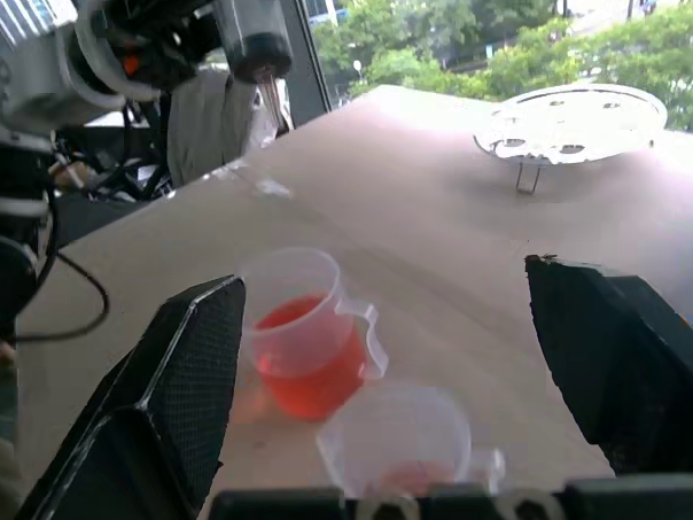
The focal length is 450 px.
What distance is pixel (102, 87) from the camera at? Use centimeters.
Roughly 30.5 centimeters from the viewpoint.

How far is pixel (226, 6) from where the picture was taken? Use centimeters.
It's about 27.1 centimeters away.

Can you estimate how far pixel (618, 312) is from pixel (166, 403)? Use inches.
Somewhere around 2.7 inches.

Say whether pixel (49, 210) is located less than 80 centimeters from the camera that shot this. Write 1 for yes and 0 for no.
1

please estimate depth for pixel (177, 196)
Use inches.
32.2 inches, roughly.

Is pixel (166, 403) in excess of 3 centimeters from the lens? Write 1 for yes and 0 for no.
1

